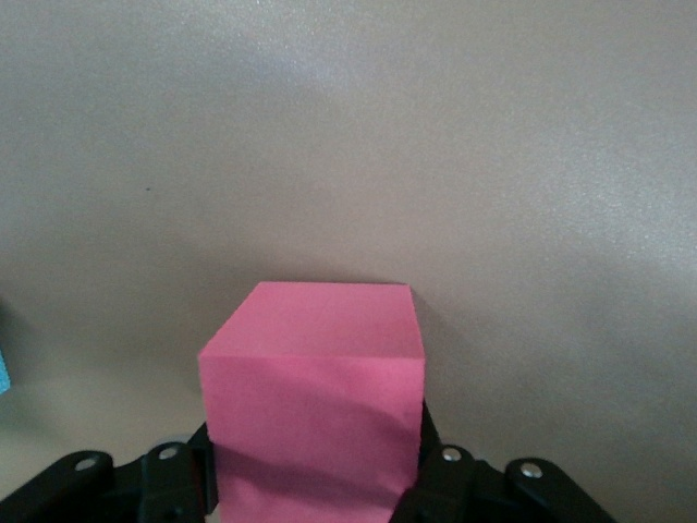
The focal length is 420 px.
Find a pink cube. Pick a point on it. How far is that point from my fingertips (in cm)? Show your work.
Where the fingertips would meet: at (325, 425), depth ≈ 16.4 cm
Pink cube: at (313, 369), depth ≈ 10.6 cm
Forward = object depth - fingertip depth = 10.6 - 16.4 = -5.8 cm
Right of the fingertips ≈ 0.1 cm
Down from the fingertips ≈ -3.6 cm
Distance = √(forward² + right² + down²) = √((-5.8)² + 0.1² + (-3.6)²) = 6.8 cm
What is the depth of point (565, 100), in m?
0.142
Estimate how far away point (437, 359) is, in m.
0.170
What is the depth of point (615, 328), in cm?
16.0
